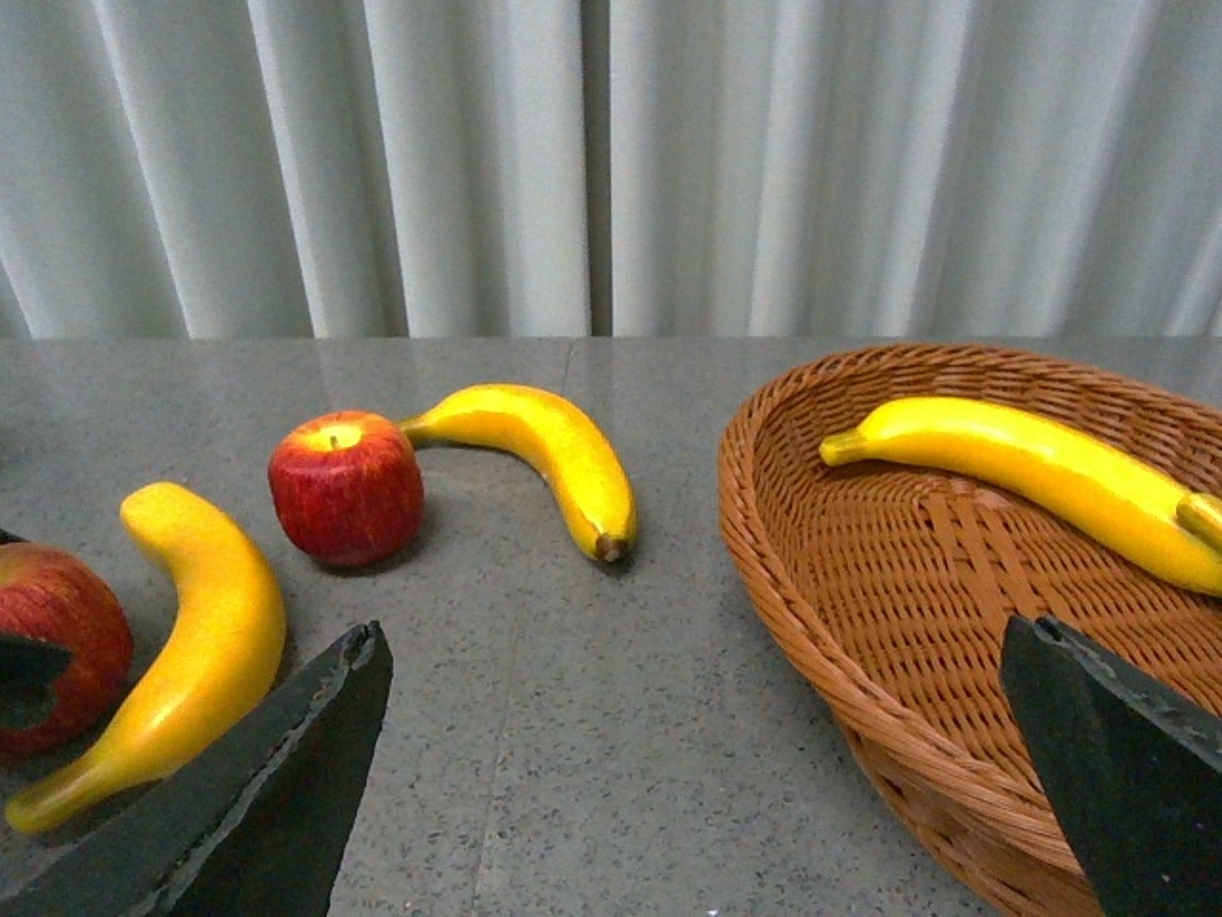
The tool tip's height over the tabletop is 6.0 inches.
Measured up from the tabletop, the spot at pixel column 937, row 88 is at 7.5 inches.
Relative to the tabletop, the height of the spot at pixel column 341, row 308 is 0.9 inches.
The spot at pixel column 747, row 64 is 8.1 inches above the tabletop.
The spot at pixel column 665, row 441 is 0.0 inches above the tabletop.
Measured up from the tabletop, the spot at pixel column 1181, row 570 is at 0.9 inches.
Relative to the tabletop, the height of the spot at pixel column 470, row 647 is 0.0 inches.
